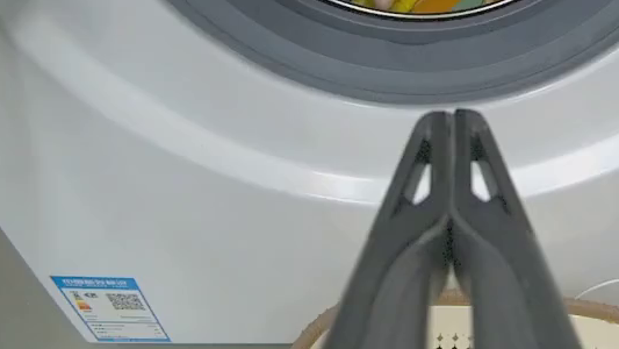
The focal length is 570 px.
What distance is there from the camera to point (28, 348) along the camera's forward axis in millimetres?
664

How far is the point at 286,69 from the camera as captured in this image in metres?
0.361

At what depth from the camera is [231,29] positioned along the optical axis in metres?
0.346

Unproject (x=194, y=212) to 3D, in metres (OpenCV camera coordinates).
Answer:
(-0.079, 0.025, 0.446)

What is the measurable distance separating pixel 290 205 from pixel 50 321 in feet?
1.228

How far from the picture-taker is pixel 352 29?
40.5cm

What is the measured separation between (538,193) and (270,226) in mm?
197

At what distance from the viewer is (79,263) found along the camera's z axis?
1.688 ft

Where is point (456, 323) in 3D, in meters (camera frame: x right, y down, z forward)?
(0.119, 0.124, 0.470)

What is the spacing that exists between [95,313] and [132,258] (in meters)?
0.102

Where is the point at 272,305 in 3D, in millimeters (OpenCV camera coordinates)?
(-29, 111, 529)

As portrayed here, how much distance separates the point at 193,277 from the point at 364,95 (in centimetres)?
23.1

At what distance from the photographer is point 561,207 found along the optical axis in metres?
0.387

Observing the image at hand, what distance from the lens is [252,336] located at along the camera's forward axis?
573 millimetres

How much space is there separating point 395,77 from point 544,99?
9.8 centimetres

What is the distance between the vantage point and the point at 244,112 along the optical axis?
15.53 inches

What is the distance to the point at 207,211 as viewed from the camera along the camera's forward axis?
17.49 inches

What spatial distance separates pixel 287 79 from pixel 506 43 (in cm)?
14.2
